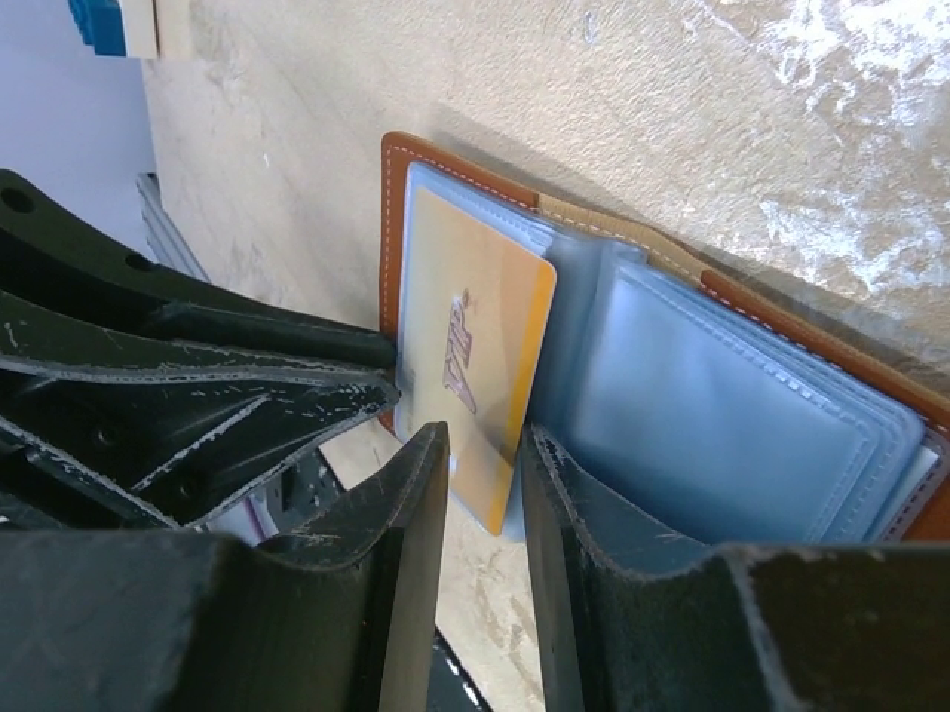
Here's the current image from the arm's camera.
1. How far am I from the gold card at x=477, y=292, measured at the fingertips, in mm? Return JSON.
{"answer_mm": 36}
